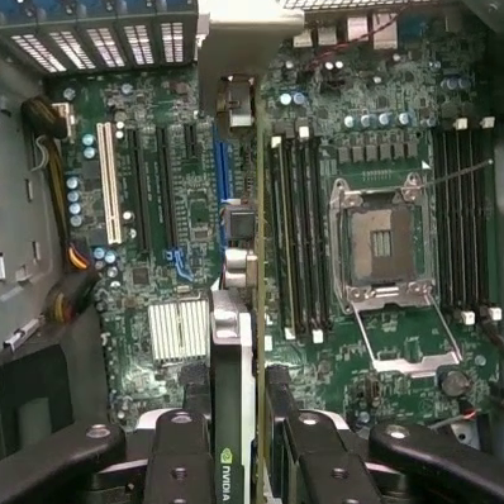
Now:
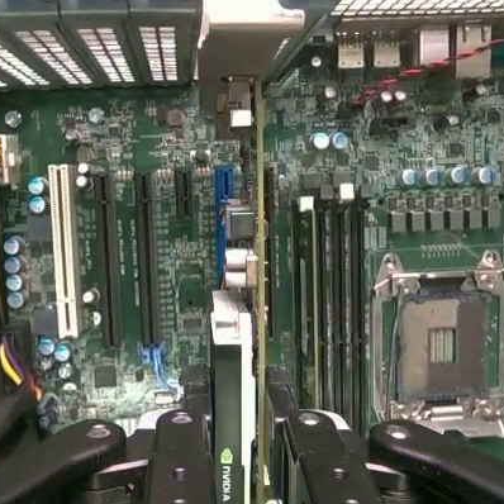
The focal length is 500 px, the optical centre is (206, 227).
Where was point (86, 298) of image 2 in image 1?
[125, 216]
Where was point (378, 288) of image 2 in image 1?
[332, 203]
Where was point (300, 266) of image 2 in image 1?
[274, 187]
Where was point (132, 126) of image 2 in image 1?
[152, 95]
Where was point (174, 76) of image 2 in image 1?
[180, 58]
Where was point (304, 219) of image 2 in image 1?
[275, 153]
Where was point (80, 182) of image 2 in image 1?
[118, 136]
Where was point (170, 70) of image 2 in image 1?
[178, 54]
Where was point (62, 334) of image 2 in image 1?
[110, 242]
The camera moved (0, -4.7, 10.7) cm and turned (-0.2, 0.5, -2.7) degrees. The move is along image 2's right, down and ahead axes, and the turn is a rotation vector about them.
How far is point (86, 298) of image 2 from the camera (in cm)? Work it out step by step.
In image 1: (125, 216)
Lens distortion: small
Without the rotation = (125, 216) rotated by (0.2, -0.5, 2.7) degrees = (121, 210)
Disparity in y = 210 − 298 = -88 px
Pixels from centre = 210 − 227 = -17 px
Depth = (focal length × move down − pixels from centre × move ahead) / disparity = (500 × (-4.7) − (-17) × 10.7) / (-88) = (-2350 − (-181.9)) / (-88) = -2168.1 / (-88) = 24.6 cm
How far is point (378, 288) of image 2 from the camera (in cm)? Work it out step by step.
In image 1: (332, 203)
Lens distortion: small
Without the rotation = (332, 203) rotated by (0.2, -0.5, 2.7) degrees = (328, 207)
Disparity in y = 207 − 288 = -81 px
Pixels from centre = 207 − 227 = -20 px
Depth = (focal length × move down − pixels from centre × move ahead) / disparity = (500 × (-4.7) − (-20) × 10.7) / (-81) = (-2350 − (-214)) / (-81) = -2136 / (-81) = 26.4 cm
